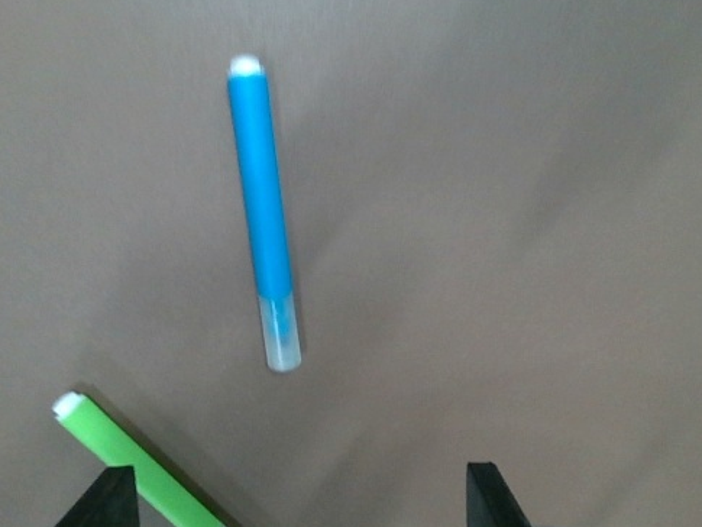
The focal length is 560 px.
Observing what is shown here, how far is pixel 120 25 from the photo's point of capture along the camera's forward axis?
219 mm

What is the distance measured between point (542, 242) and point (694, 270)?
8.1 cm

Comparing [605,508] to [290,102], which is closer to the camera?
[290,102]

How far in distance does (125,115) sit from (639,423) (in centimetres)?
28.7

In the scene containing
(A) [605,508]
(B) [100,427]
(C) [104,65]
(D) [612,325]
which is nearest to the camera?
(C) [104,65]

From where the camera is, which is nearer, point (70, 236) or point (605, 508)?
point (70, 236)

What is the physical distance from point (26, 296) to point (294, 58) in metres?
0.152

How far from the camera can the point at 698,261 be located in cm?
27.3

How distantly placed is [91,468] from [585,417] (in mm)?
243

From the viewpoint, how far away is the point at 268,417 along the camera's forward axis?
26.3 cm

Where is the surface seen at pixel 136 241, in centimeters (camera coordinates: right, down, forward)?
(-9.2, -1.0, 23.8)

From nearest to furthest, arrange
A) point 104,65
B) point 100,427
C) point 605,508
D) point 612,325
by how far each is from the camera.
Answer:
1. point 104,65
2. point 100,427
3. point 612,325
4. point 605,508

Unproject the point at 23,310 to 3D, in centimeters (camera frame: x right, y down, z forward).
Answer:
(-14.2, 2.0, 23.8)

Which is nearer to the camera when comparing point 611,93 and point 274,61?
point 274,61

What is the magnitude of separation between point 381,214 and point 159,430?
143 mm

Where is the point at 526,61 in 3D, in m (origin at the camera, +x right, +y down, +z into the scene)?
(0.075, -0.087, 0.242)

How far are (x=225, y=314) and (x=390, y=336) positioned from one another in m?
0.076

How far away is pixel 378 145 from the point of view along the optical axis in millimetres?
241

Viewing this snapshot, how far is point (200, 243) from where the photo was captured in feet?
0.792

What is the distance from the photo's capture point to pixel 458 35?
23.6cm

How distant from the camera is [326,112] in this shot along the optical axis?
236 mm

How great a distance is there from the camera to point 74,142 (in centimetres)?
22.6

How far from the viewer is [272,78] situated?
0.230 m
